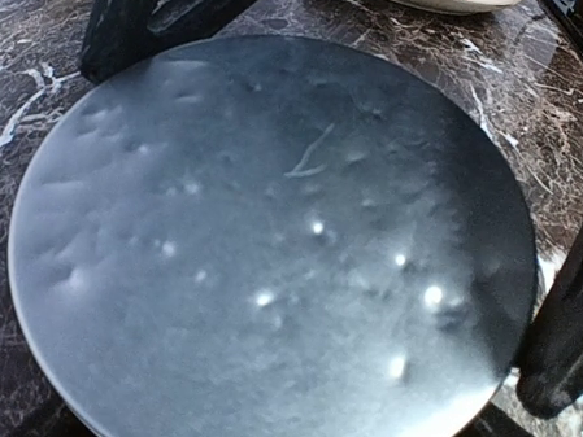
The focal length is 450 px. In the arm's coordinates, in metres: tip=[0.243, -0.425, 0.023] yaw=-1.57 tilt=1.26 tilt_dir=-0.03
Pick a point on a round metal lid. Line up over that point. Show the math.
Round metal lid: at (272, 266)
Spot straight below the gripper: (264, 397)
Gap right in the picture: about -0.004 m
Gap up in the picture: about 0.001 m
Picture right, in the arm's axes = (cos(yaw), sin(yaw)) = (cos(-1.57), sin(-1.57)) = (0.001, -1.000)
Picture up, in the arm's axes = (-sin(yaw), cos(yaw)) = (1.000, 0.001)
Move = gap right * picture right + gap up * picture up = -0.004 * (0.001, -1.000) + 0.001 * (1.000, 0.001) = (0.001, 0.004) m
Goal = tip + move = (0.243, -0.425) + (0.001, 0.004) = (0.244, -0.421) m
Distance to move = sqrt(0.001^2 + 0.004^2) = 0.004 m
Lined up already (within 0.02 m)? 0.004 < 0.02, so yes
